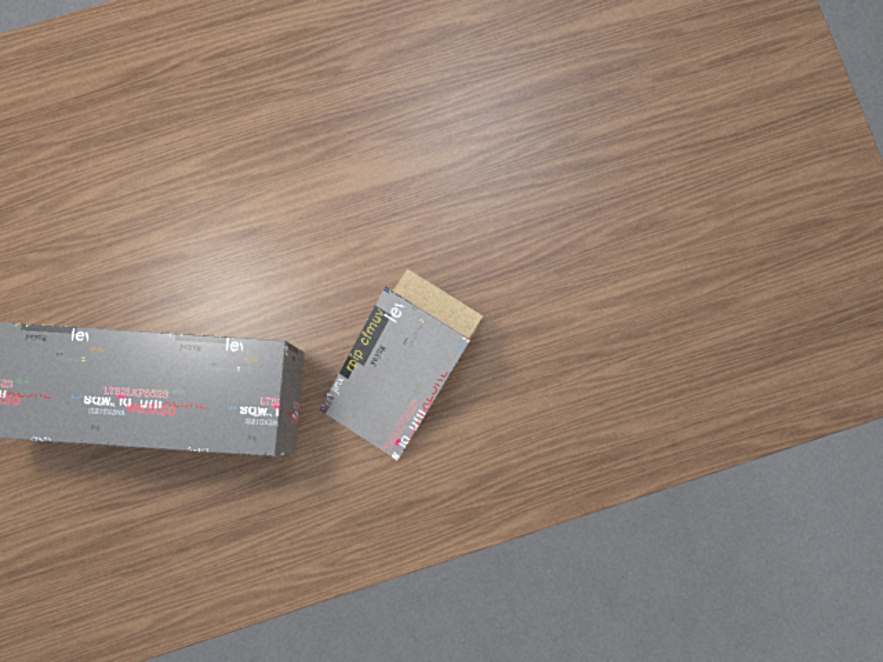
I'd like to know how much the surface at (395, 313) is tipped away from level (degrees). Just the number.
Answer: 30
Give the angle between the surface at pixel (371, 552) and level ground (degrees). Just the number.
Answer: 0
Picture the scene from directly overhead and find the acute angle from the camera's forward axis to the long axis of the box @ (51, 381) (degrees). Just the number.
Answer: 84
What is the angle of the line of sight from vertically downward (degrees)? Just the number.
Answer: 8
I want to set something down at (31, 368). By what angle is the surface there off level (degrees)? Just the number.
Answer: 0
